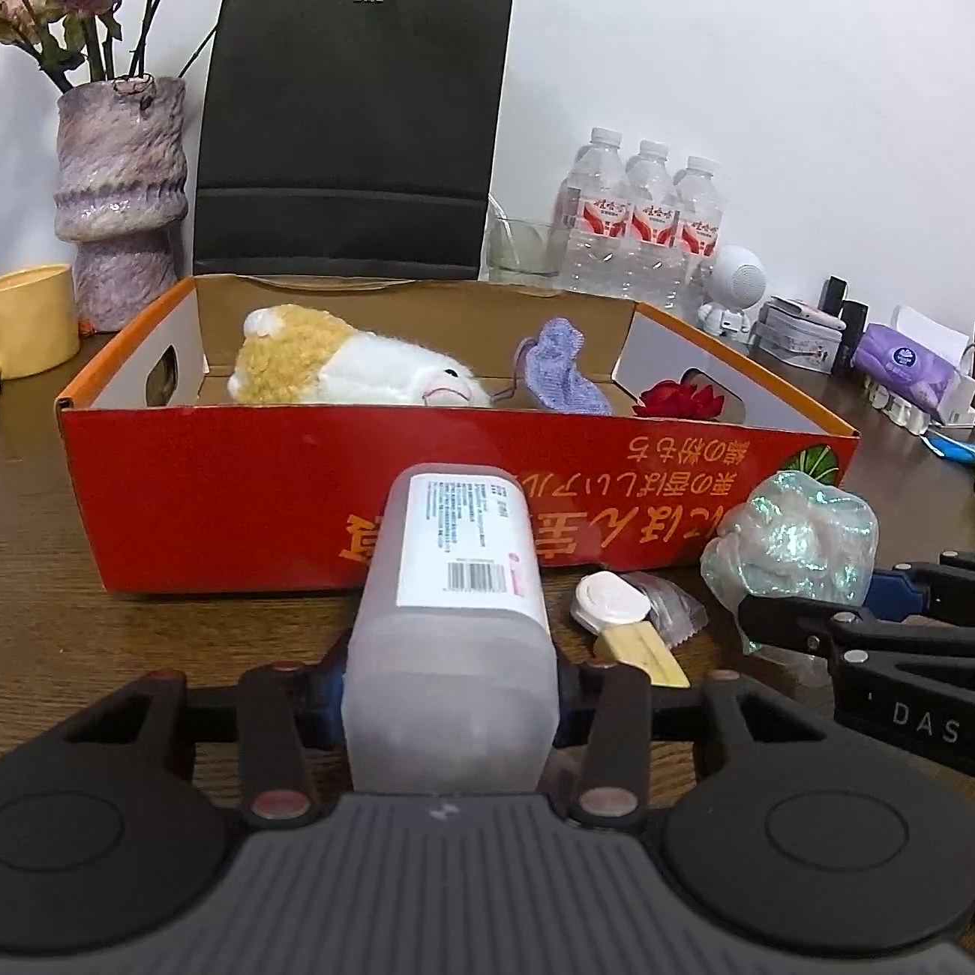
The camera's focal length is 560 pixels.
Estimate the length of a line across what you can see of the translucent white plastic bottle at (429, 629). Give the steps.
Real size ≈ 3.8 cm
Opposite edges: (353, 629), (547, 629)
Size in the image = 547 - 353 = 194 px
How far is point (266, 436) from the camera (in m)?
0.15
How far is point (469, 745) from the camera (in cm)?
9.5
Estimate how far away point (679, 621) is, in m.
0.20
